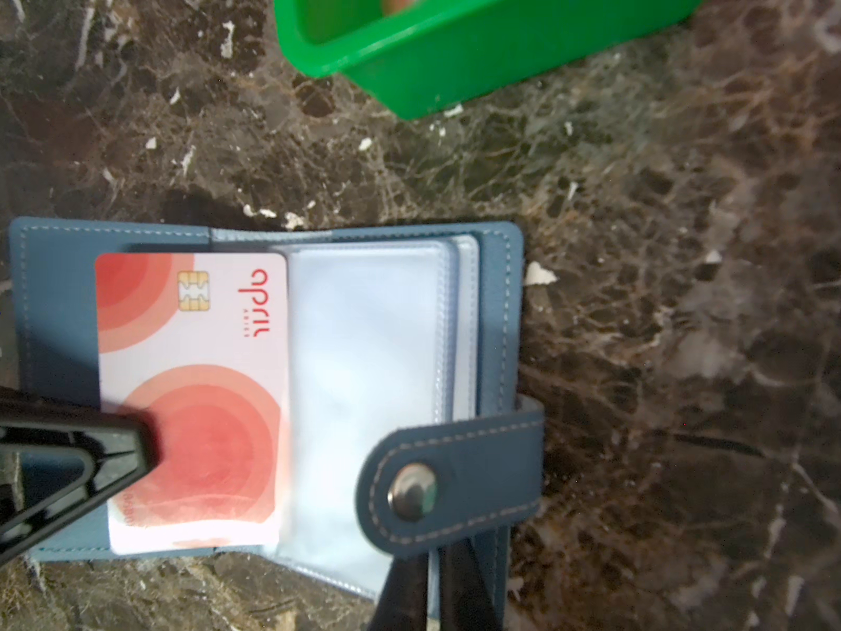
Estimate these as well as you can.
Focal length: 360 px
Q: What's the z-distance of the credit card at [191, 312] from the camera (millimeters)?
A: 106 mm
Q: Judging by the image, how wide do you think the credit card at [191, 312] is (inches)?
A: 2.2 in
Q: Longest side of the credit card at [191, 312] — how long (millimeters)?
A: 84 mm
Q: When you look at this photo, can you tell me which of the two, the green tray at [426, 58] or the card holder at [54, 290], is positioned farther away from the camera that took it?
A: The card holder
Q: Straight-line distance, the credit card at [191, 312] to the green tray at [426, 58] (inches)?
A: 3.6 in
